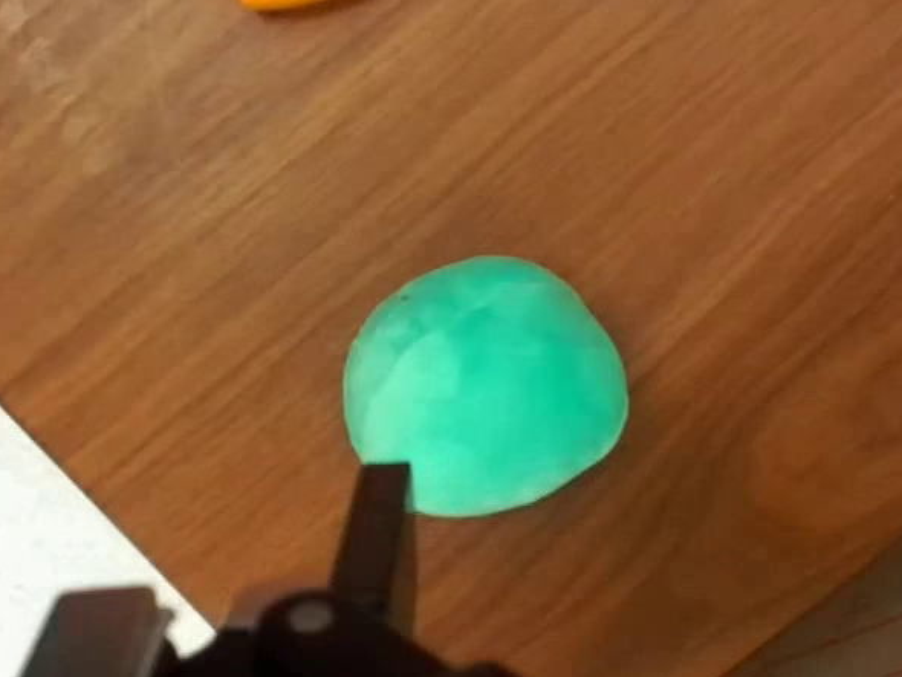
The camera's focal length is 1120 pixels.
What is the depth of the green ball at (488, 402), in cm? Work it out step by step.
True span ~ 5.9 cm
Edge pixels: (406, 286), (551, 491)
Apparent span = sqrt((551 - 406)**2 + (491 - 286)**2) = 251 px
Depth = focal length * true span / apparent span = 1120 * 5.9 / 251 = 26.3 cm
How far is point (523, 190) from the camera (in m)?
0.301
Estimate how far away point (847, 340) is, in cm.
31.0
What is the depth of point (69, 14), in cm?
29.1
